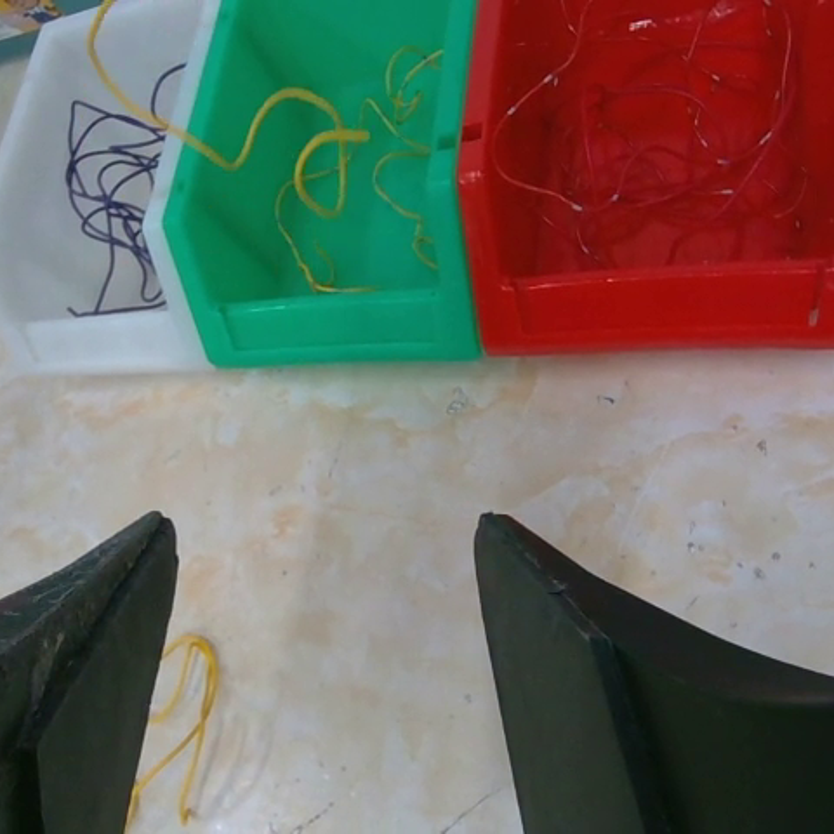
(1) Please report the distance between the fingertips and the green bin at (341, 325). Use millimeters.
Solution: 156 millimeters
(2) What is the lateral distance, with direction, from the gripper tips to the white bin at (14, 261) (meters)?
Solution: Left: 0.158 meters
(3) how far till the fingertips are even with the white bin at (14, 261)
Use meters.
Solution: 0.214 meters
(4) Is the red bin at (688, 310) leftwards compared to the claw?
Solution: No
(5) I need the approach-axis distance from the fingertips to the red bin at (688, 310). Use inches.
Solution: 4.0 inches
